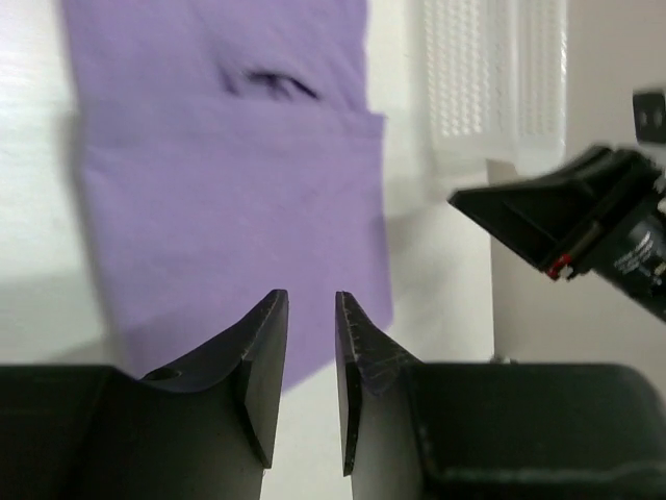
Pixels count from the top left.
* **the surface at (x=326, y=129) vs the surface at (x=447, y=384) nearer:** The surface at (x=447, y=384).
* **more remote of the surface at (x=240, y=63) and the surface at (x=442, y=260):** The surface at (x=442, y=260).
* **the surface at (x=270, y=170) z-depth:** 287 millimetres.
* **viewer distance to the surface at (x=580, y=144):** 612 millimetres.
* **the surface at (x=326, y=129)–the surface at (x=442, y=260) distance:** 268 millimetres.
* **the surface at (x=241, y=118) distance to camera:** 266 millimetres.
